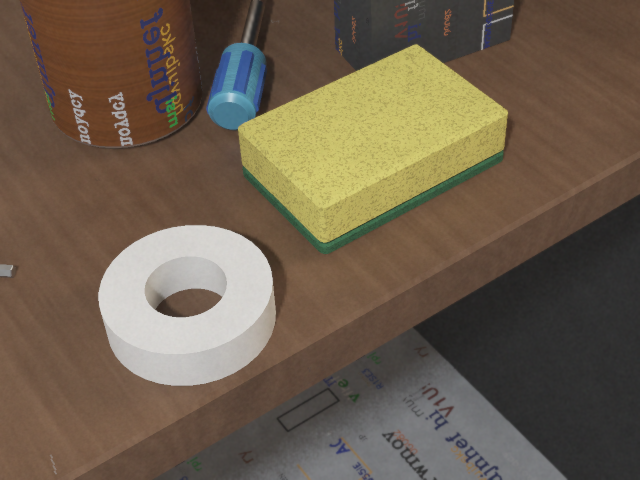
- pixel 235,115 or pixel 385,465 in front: pixel 235,115
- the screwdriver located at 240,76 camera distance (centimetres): 50.8
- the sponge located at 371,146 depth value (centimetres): 46.1
